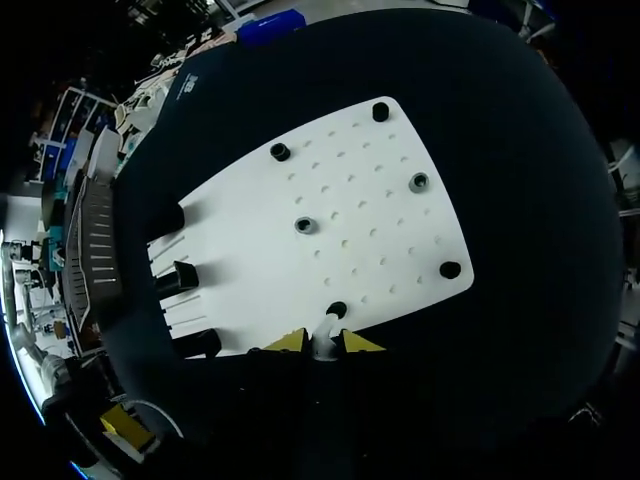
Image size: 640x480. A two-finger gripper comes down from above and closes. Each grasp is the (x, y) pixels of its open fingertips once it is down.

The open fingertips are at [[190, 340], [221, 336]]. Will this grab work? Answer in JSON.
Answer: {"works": false, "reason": "finger_hits_object"}

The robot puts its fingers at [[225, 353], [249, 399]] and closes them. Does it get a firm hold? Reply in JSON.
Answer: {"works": false, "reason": "finger_hits_object"}

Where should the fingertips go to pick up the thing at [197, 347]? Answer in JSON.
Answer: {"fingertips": [[195, 319], [212, 360]]}

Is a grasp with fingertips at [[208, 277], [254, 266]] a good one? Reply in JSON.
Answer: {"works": false, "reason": "finger_hits_object"}

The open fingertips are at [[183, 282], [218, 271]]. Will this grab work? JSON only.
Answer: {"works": true}

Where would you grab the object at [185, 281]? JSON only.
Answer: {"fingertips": [[191, 251], [198, 295]]}

